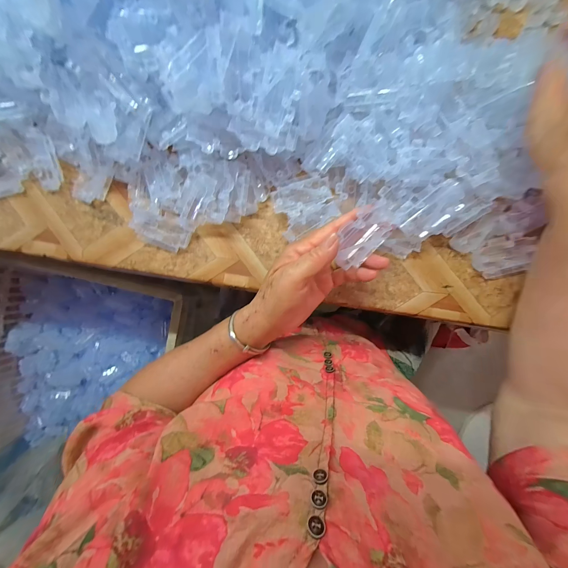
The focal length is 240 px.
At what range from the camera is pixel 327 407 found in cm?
24.3

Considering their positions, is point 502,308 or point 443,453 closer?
point 443,453

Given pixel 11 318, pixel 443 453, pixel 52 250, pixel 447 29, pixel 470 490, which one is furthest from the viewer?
pixel 11 318

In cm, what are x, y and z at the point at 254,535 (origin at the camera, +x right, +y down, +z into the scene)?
(-1.7, 15.0, 14.5)

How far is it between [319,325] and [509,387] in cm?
24.5

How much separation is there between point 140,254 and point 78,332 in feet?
2.22

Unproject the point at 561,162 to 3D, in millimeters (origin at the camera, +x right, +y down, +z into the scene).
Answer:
(234, -103, 206)

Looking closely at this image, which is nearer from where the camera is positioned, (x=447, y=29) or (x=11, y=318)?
(x=447, y=29)

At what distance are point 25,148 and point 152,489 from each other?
41.9 cm

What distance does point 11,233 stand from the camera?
32.8cm

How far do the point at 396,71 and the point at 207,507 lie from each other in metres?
0.41

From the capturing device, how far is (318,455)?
0.20 meters

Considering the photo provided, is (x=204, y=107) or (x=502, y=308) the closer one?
(x=204, y=107)

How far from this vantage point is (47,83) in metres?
0.25

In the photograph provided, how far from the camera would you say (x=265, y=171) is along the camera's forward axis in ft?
0.98

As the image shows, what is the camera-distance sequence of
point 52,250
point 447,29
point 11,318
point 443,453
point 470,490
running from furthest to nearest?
point 11,318, point 52,250, point 447,29, point 443,453, point 470,490

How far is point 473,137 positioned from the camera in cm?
25.7

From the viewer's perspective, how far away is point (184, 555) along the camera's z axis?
0.14 meters

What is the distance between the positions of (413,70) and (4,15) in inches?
15.17

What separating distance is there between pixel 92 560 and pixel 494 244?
439mm

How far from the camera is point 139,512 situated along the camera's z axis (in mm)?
155

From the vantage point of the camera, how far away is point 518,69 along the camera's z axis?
25.9 centimetres

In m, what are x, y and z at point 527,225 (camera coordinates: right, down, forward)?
(0.283, -0.068, 0.284)
